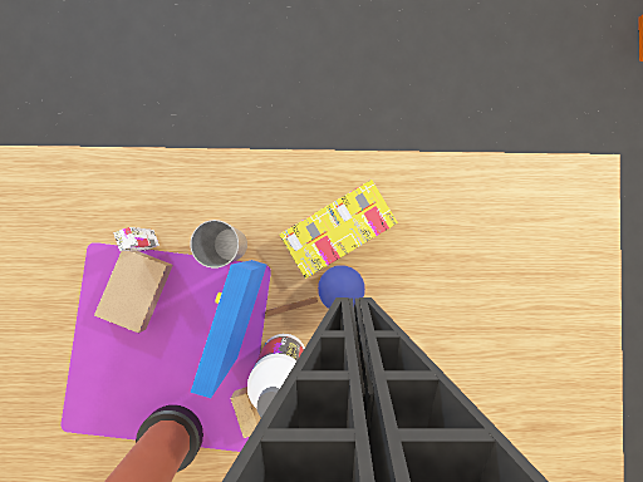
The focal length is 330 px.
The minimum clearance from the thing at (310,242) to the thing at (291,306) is 0.033 m.
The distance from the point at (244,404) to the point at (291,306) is 0.151 m.
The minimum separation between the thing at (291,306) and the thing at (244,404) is 0.106 m.
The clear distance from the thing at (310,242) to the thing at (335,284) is 0.005 m.
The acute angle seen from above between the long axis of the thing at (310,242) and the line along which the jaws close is 31 deg.
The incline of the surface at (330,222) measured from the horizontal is 0 deg.
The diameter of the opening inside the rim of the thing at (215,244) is 0.057 m.
